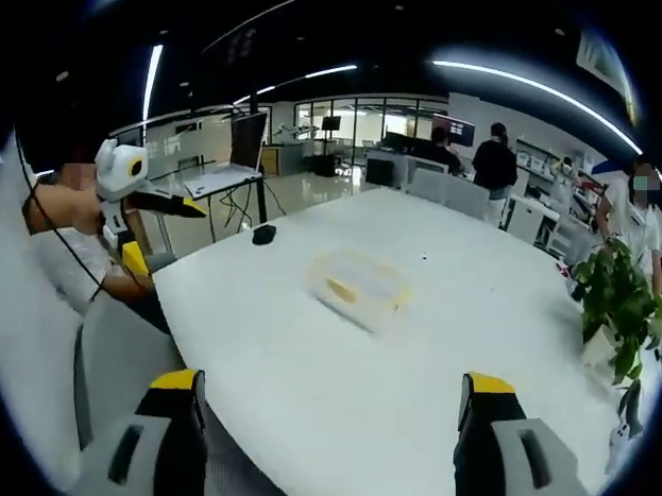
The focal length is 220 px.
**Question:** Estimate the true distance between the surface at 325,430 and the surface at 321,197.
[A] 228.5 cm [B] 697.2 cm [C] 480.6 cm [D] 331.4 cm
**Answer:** D

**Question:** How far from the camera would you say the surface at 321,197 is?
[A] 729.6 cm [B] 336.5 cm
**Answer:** B

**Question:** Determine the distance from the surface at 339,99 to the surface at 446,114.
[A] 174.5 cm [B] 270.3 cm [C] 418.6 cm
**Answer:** B

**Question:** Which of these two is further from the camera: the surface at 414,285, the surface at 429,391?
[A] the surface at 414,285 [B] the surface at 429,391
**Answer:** A

